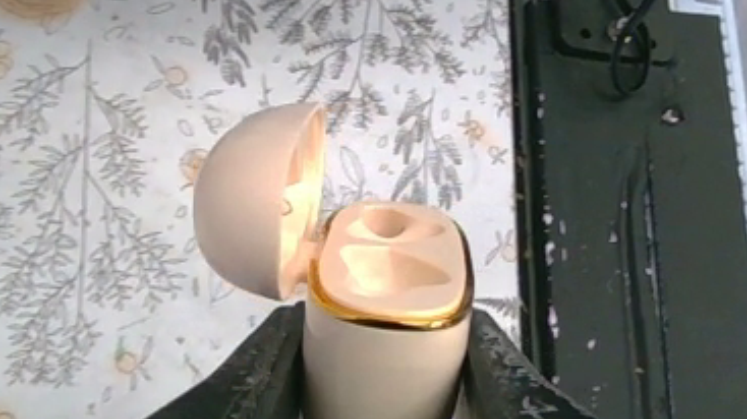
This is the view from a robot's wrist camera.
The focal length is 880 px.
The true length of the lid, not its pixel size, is 1 inch.
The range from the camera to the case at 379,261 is 4 inches.
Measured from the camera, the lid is 4 inches away.
